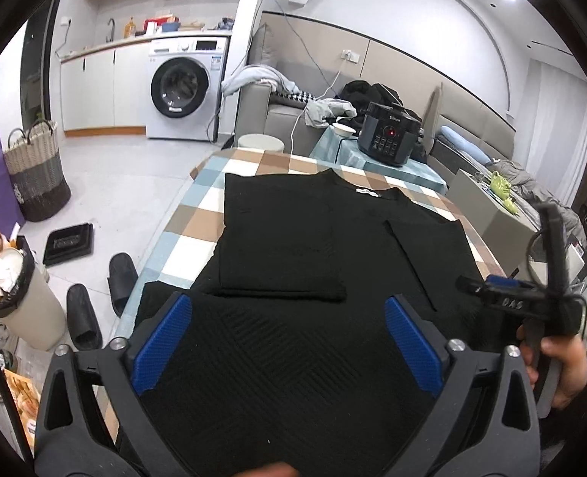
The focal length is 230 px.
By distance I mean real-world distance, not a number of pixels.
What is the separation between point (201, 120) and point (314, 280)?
6.129 ft

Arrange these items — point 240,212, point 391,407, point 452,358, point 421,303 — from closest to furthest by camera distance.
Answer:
point 452,358, point 391,407, point 421,303, point 240,212

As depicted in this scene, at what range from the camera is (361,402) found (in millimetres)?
200

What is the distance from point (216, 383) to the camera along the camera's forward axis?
182 mm

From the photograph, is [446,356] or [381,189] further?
[381,189]

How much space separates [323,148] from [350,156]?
16.56 inches

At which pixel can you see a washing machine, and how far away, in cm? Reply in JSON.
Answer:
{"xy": [184, 91], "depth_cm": 143.1}

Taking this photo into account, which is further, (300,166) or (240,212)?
(300,166)

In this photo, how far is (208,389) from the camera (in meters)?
0.177

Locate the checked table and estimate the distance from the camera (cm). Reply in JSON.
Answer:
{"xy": [203, 216], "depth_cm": 38.6}

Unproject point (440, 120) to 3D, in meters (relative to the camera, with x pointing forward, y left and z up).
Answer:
(2.384, -1.941, 1.523)

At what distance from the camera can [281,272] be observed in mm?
307

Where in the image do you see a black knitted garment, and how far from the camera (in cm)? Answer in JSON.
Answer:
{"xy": [301, 292], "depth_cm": 29.0}

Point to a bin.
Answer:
(24, 304)

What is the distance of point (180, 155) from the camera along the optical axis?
1620 mm

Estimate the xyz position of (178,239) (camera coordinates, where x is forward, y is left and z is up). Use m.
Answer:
(0.333, 0.176, -0.003)

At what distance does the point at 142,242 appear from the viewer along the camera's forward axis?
3.124 ft

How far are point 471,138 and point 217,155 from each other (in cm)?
365.5

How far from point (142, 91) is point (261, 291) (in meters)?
2.049

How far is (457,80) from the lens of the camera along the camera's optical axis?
2.020 m

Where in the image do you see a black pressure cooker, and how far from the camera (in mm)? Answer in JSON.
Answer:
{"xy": [388, 138], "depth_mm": 1005}

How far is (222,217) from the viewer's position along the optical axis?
39.4 centimetres
